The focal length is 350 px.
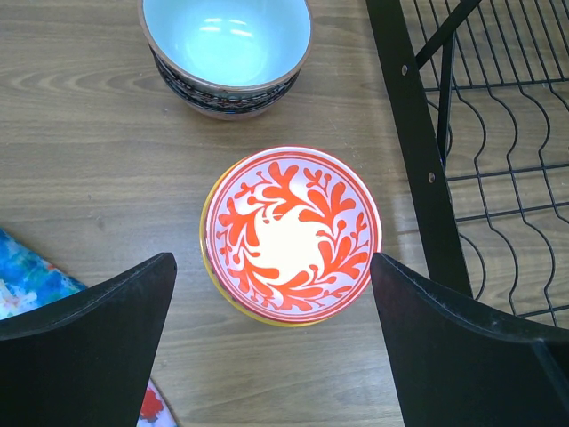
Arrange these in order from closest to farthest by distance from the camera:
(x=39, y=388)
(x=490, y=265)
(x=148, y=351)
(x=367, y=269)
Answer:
1. (x=39, y=388)
2. (x=148, y=351)
3. (x=367, y=269)
4. (x=490, y=265)

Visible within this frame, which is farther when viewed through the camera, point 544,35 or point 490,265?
point 544,35

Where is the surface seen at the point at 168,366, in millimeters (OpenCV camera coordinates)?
(-93, 117, 271)

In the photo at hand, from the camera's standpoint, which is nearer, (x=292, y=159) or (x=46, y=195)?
(x=292, y=159)

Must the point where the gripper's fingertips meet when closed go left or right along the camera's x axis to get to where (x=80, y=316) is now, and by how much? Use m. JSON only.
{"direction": "left", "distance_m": 0.043}

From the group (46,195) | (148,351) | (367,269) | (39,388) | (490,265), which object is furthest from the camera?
(490,265)

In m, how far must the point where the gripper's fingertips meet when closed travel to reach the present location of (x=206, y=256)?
0.087

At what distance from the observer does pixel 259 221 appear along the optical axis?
0.861ft

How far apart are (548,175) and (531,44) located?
0.509ft

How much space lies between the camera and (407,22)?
14.54 inches

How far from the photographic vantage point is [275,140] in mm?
322

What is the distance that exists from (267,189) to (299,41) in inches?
4.36

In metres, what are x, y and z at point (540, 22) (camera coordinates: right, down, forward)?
(0.290, -0.223, 0.395)

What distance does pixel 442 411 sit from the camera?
8.4 cm

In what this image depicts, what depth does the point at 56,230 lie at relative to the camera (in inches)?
11.03

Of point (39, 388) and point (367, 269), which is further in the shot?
point (367, 269)

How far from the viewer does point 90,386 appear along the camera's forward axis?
0.087 meters

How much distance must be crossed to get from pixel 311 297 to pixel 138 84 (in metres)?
0.245

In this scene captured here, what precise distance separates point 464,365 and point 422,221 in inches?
9.10

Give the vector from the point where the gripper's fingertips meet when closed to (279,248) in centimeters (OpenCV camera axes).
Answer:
(0.1, 0.5, 11.5)

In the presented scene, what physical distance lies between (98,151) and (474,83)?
1.239 feet

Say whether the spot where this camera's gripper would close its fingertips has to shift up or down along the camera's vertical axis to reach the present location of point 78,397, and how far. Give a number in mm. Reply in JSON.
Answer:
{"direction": "down", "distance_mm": 24}

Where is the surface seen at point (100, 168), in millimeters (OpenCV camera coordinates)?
(-159, -42, 295)

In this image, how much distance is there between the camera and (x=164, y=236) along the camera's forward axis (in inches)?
11.45

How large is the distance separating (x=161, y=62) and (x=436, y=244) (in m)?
0.245

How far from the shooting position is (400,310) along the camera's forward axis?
113 mm

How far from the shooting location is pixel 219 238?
8.90 inches
